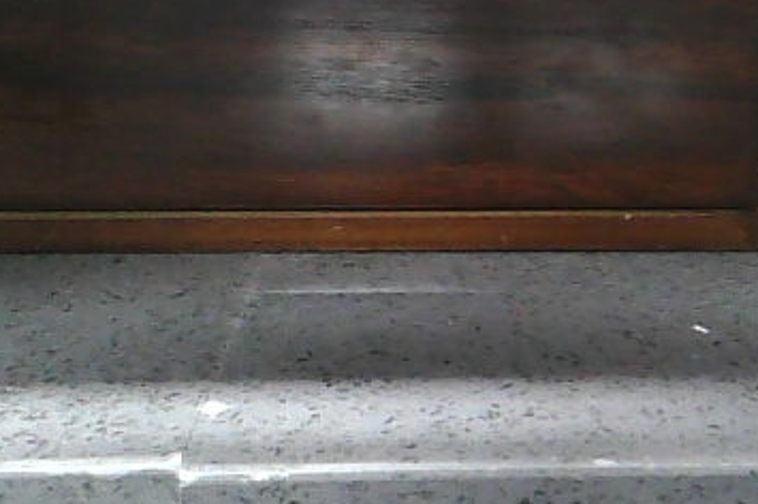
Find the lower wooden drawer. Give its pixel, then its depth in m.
(481, 77), 0.327 m
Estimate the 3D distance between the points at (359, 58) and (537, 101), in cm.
5.7
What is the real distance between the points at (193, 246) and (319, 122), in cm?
5.9
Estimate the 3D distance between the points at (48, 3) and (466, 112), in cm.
13.1
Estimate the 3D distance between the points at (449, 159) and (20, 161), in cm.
13.7
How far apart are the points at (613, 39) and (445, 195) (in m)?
0.072
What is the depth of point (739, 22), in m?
0.319
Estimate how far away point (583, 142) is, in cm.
33.3
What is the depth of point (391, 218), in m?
0.345
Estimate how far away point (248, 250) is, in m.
0.345
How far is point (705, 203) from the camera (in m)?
0.336
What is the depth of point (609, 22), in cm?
31.9
